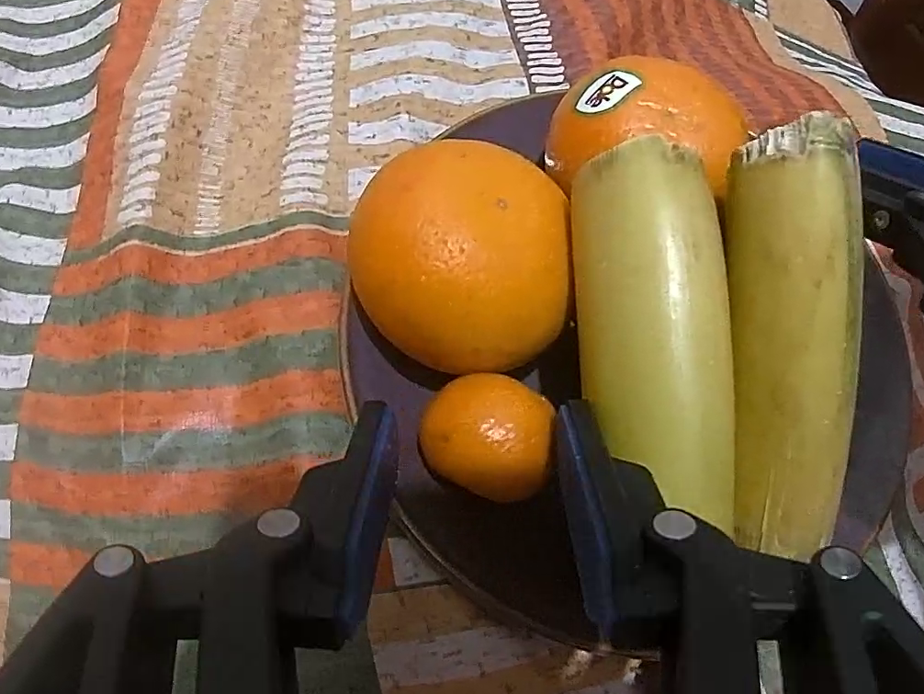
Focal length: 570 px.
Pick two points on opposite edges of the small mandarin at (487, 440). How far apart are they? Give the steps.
Physical size ≈ 2.7 cm
Edges: (470, 492), (510, 378)
Apparent size = √((510 − 470)² + (492 − 378)²) = 121 px
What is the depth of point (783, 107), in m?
0.247
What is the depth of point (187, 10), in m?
0.211
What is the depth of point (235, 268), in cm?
16.5
